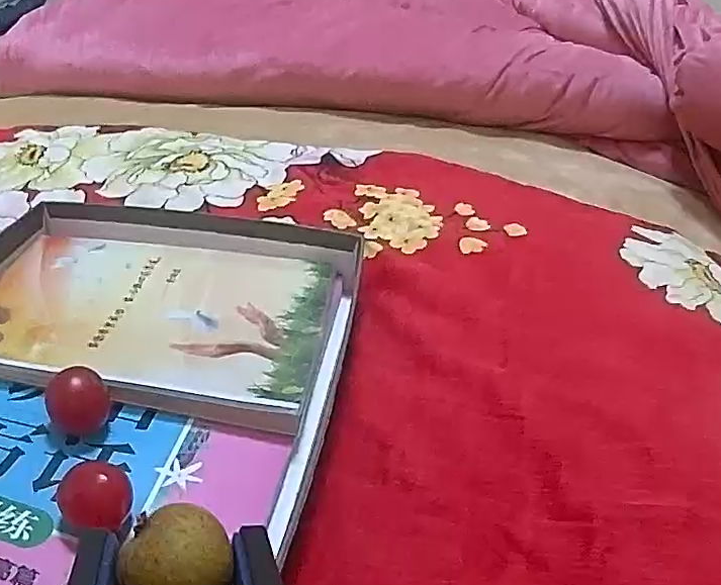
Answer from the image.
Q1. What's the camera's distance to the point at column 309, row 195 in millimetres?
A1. 461 mm

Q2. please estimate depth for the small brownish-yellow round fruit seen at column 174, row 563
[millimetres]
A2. 94 mm

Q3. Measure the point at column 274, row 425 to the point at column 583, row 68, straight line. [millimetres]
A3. 617 mm

